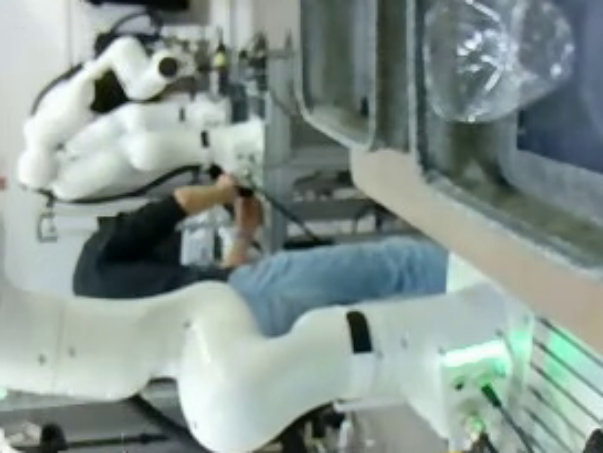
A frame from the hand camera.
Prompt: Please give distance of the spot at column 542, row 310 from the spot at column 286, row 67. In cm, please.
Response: 175.6 centimeters

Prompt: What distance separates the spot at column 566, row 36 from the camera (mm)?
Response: 524 millimeters.

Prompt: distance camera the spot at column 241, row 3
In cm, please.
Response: It's 574.0 centimeters away.

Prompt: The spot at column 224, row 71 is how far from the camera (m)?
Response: It's about 3.020 meters away.

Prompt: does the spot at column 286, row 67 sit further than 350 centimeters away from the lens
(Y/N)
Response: N

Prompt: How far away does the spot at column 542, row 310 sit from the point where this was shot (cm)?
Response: Close to 60.2 centimeters.

